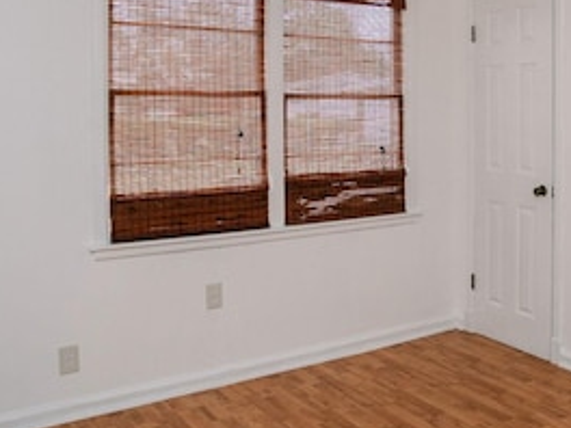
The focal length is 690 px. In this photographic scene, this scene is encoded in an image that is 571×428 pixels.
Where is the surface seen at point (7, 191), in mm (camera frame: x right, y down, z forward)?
(-1198, -121, 3353)

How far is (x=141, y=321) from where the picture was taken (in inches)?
145

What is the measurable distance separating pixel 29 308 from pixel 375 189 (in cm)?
193

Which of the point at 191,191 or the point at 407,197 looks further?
the point at 407,197

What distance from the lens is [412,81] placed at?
14.0 feet

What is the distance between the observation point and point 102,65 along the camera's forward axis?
135 inches

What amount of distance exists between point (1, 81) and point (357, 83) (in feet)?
6.13

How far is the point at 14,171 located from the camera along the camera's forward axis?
3351 mm

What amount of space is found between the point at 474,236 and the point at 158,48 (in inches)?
89.9

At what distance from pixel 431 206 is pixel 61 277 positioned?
219 centimetres

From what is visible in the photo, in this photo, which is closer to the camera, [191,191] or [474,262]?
[191,191]

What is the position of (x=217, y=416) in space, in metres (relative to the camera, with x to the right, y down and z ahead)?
(-0.29, 0.94, 3.54)

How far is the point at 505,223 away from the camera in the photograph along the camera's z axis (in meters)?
4.18

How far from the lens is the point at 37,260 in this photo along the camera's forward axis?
11.3 ft

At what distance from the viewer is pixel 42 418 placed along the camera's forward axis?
3.53 m

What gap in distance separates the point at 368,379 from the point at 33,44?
2.35m

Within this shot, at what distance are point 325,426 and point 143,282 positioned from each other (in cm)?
113

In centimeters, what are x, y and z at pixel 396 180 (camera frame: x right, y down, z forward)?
(70, -21, 430)

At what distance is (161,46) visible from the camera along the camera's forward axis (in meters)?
3.52

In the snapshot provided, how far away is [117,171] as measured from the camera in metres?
3.52
